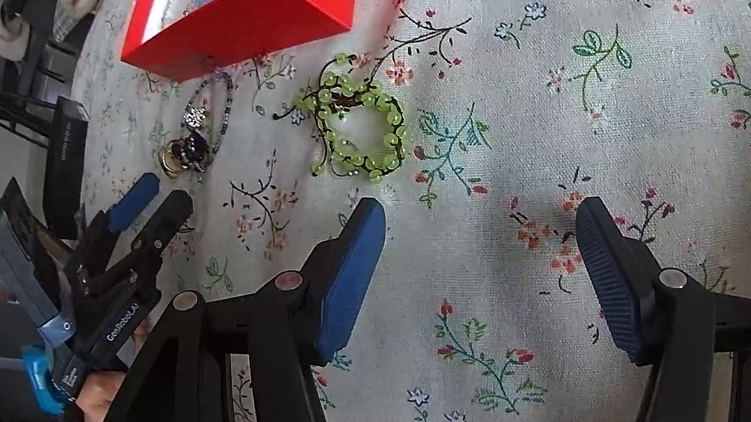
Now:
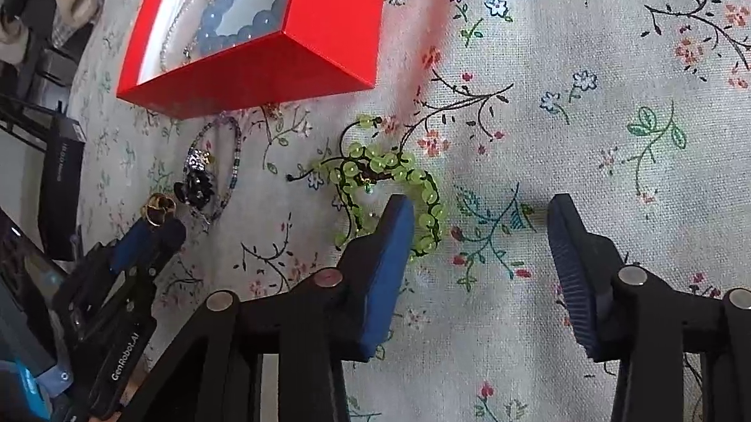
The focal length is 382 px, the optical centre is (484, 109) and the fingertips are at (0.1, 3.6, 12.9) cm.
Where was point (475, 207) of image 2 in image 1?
[435, 126]
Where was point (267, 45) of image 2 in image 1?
out of view
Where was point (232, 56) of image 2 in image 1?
[225, 2]
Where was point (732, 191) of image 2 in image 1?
[681, 109]
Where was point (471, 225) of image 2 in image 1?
[431, 143]
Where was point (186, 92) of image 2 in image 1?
[186, 47]
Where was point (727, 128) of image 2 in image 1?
[673, 50]
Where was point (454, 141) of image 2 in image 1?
[418, 70]
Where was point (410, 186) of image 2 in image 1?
[378, 111]
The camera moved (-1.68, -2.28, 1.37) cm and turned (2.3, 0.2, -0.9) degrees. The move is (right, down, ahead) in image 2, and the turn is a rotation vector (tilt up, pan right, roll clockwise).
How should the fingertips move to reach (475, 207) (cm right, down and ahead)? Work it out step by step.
Same point in image 1: (435, 126)
Lens distortion: small
Corrected for the turn = (435, 126) rotated by (-2.3, -0.2, 0.9) degrees = (433, 141)
Shift in y = 141 - 207 = -66 px
Pixels from centre = 141 - 109 = 32 px
Depth = (focal length * move down - pixels from centre * move ahead) / shift = (382 * (-2.28) - 32 * 1.37) / (-66) = (-870.96 - 43.84) / (-66) = -914.8 / (-66) = 13.9 cm
Right of the camera = (x - centre x) * depth / focal length = (475 - 484) * 13.9 / 382 = -0.3 cm
Down from the camera = (y - centre y) * depth / focal length = (207 - 109) * 13.9 / 382 = 3.6 cm
Offset = (right, down, depth) - fingertips = (-0.3, 3.6, 13.9) - (0.1, 3.6, 12.9) = (-0.4, 0.0, 1.0) cm
Between the fingers? maybe
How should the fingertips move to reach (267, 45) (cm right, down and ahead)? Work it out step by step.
Same point in image 1: out of view, so can't triangulate
Depth by eye: about 11.5 cm
Right of the camera: about -7.5 cm
Down from the camera: about -2.2 cm
Offset = (right, down, depth) - fingertips = (-7.5, -2.2, 11.5) - (0.1, 3.6, 12.9) = (-7.6, -5.8, -1.4) cm
Between the fingers? no
